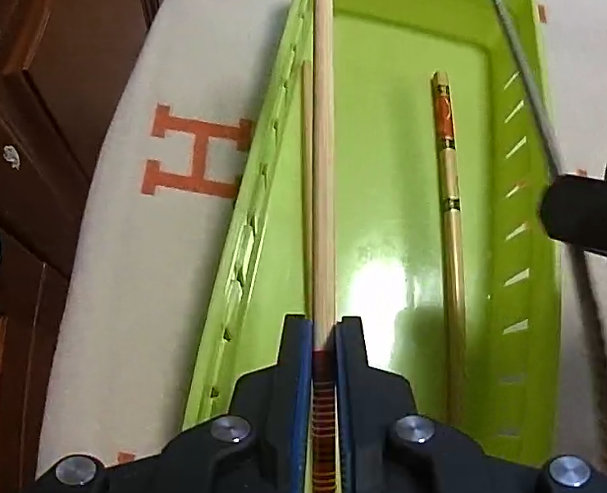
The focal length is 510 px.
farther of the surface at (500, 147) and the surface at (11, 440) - The surface at (11, 440).
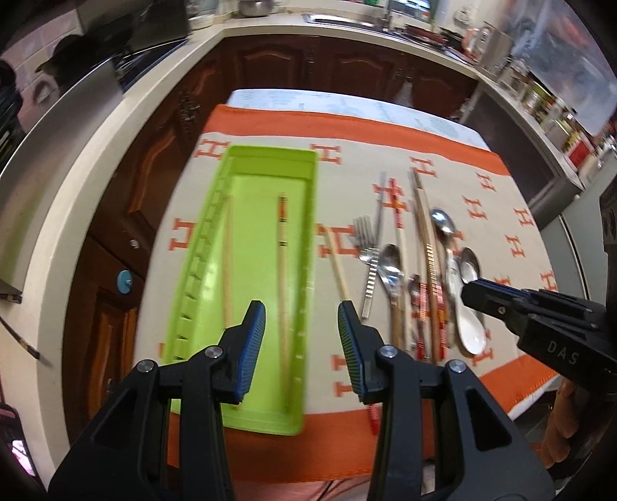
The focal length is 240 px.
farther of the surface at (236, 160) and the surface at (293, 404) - The surface at (236, 160).
